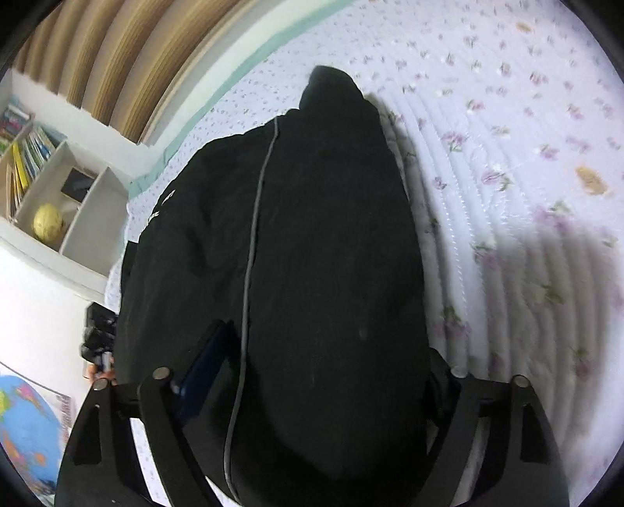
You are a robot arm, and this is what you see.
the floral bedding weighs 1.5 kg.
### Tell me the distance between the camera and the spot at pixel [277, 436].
Somewhere near 8.0 cm.

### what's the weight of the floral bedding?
1.5 kg

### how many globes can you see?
there's one globe, partly in view.

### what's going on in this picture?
a gripper is reaching toward a piece of black fabric with a grey line along it, lying on a white floral quilt, with shelves and part of a globe off to the left.

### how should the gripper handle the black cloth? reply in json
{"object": "black cloth", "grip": "pinch a fold of the fabric between the fingers", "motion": "lift slowly so it doesn't drag the bedding", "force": "light to moderate"}

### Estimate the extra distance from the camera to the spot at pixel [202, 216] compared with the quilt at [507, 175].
Roughly 7.4 cm farther from the camera.

